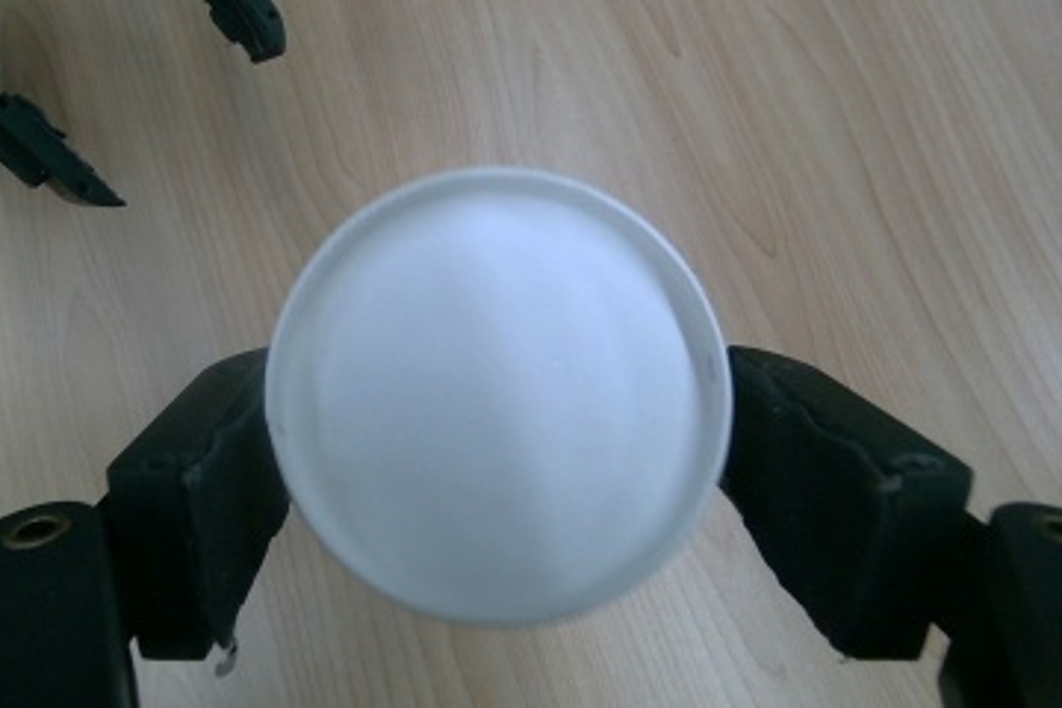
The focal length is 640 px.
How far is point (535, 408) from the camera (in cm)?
7.9
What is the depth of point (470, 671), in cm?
24.2
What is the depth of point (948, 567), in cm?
6.6
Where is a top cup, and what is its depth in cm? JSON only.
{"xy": [497, 387], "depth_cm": 7.9}
